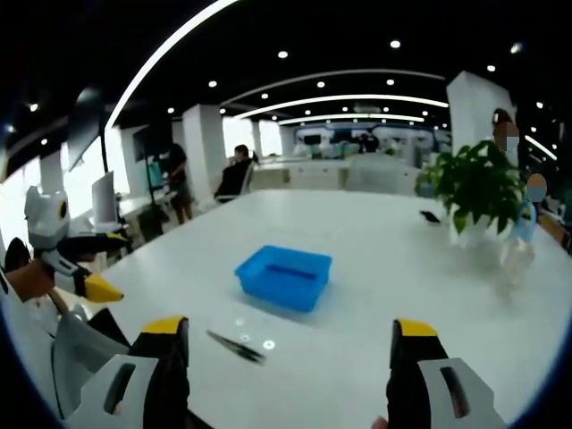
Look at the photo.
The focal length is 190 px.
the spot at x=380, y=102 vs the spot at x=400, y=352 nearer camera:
The spot at x=400, y=352
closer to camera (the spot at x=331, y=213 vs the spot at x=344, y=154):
The spot at x=331, y=213
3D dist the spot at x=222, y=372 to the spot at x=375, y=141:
542 cm
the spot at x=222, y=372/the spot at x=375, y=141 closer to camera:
The spot at x=222, y=372
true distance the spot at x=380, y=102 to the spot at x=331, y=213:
524 cm
